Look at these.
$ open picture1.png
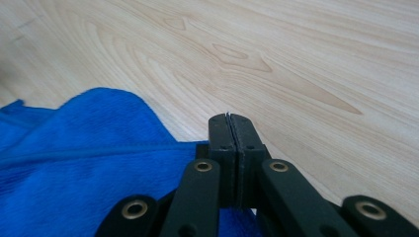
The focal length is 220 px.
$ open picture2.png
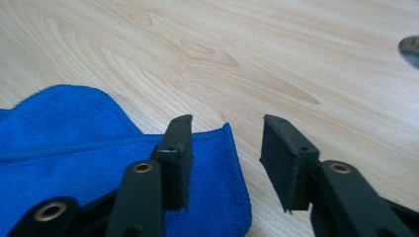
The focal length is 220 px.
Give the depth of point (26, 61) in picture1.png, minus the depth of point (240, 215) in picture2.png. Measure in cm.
9.5 cm

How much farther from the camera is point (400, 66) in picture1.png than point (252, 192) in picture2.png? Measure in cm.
3.8 cm

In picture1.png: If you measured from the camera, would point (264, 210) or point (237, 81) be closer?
Point (264, 210)

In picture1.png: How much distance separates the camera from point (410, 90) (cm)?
Approximately 15.7 cm

